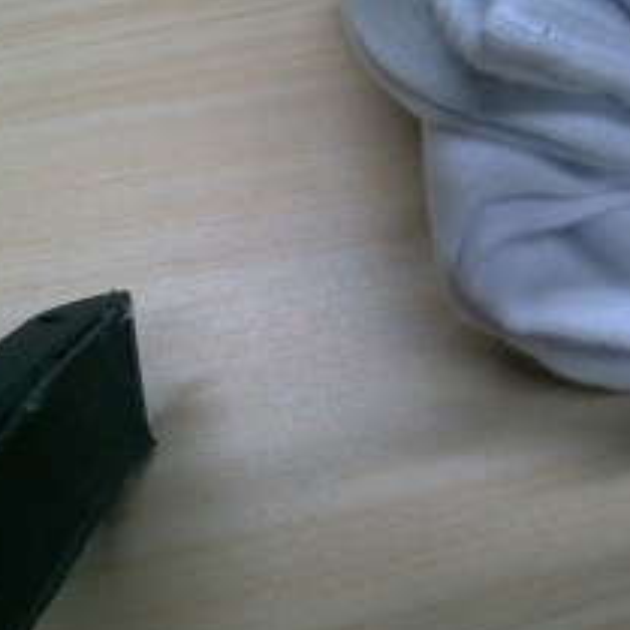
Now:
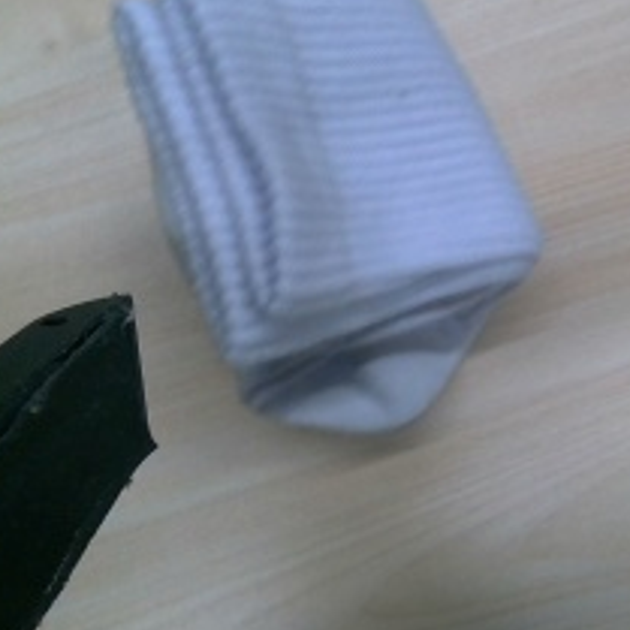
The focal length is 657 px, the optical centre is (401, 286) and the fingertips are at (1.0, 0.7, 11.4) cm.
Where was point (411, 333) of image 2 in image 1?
out of view
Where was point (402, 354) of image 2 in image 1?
out of view
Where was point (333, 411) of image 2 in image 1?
[594, 315]
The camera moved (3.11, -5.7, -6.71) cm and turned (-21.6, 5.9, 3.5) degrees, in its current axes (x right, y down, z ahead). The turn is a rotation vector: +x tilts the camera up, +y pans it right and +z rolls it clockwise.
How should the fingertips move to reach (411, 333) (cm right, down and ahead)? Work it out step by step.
In image 1: out of view, so can't triangulate
Depth ≈ 14.5 cm
Right of the camera = (x - centre x) * depth / focal length = (411 - 401) * 14.5 / 657 = 0.2 cm
Down from the camera = (y - centre y) * depth / focal length = (333 - 286) * 14.5 / 657 = 1.0 cm
Offset = (right, down, depth) - fingertips = (0.2, 1.0, 14.5) - (1.0, 0.7, 11.4) = (-0.8, 0.3, 3.1) cm
Between the fingers? no
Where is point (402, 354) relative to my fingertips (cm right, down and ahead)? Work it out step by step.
In image 1: out of view, so can't triangulate
Depth ≈ 14.8 cm
Right of the camera = (x - centre x) * depth / focal length = (402 - 401) * 14.8 / 657 = 0.0 cm
Down from the camera = (y - centre y) * depth / focal length = (354 - 286) * 14.8 / 657 = 1.5 cm
Offset = (right, down, depth) - fingertips = (0.0, 1.5, 14.8) - (1.0, 0.7, 11.4) = (-1.0, 0.8, 3.4) cm
Between the fingers? no
